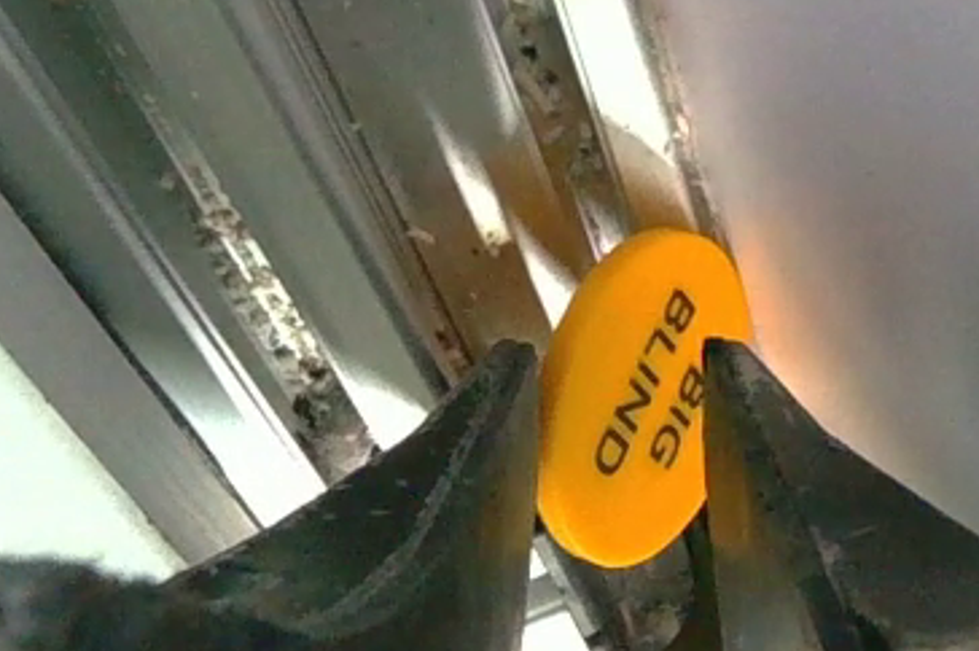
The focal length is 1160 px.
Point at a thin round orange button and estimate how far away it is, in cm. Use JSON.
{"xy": [657, 302], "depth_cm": 15.8}
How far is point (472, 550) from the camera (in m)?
0.086
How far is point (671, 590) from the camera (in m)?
0.218
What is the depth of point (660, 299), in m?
0.158
